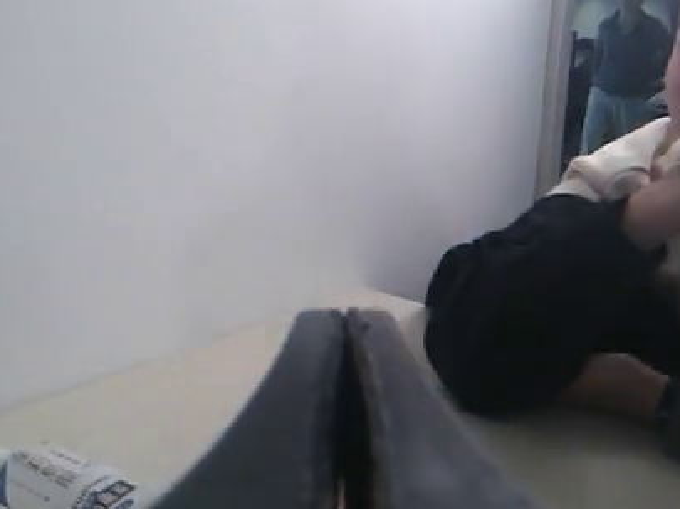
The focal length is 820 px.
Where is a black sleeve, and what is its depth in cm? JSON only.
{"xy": [549, 291], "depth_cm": 78.8}
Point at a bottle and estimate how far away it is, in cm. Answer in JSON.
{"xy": [64, 501], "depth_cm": 52.0}
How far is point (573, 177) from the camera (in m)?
0.985
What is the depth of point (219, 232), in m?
0.925
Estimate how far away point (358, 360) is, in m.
0.099
